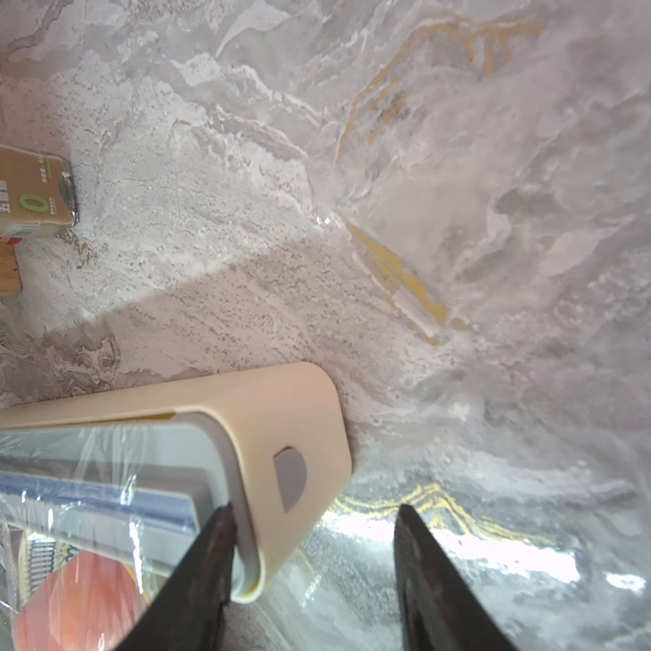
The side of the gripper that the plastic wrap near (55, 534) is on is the left.
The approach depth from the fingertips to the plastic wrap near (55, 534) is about 4.5 centimeters.
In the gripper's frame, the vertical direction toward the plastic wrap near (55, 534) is down.
